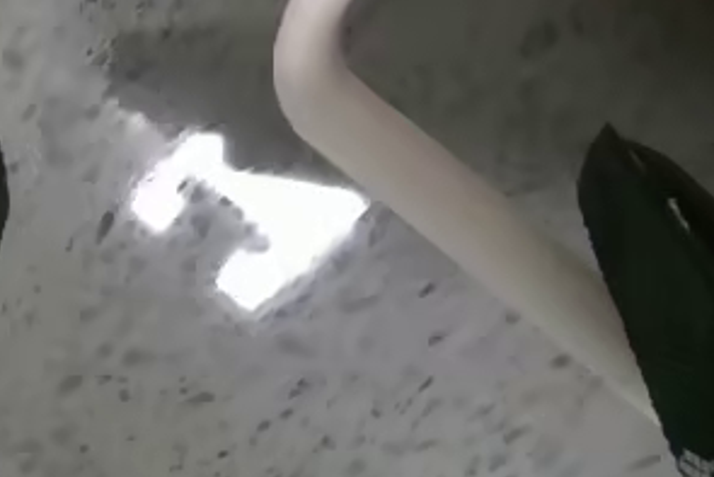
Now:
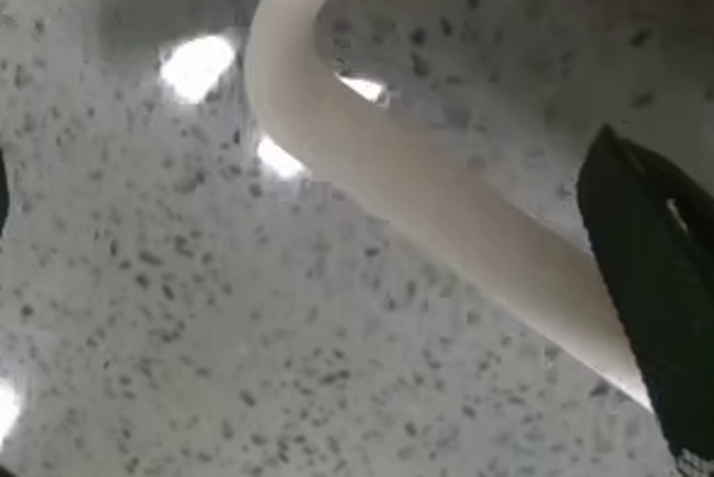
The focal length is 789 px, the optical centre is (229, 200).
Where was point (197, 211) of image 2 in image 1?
[71, 407]
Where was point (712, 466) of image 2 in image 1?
on the gripper
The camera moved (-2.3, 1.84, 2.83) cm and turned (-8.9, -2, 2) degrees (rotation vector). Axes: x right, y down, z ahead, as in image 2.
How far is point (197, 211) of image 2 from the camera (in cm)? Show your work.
Match in image 1: (71, 407)
Lens distortion: small
Without the rotation = (71, 407) rotated by (8.9, 2, -2) degrees = (108, 284)
Disparity in x = 108 − 197 = -89 px
Pixels from centre = 108 − 229 = -121 px
Depth = (focal length × move right − pixels from centre × move ahead) / disparity = (789 × (-2.3) − (-121) × 2.83) / (-89) = (-1814.7 − (-342.43)) / (-89) = -1472.27 / (-89) = 16.5 cm
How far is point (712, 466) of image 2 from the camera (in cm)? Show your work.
Match in image 1: it moves with the camera, so can't triangulate
Estimated depth ≈ 8.9 cm
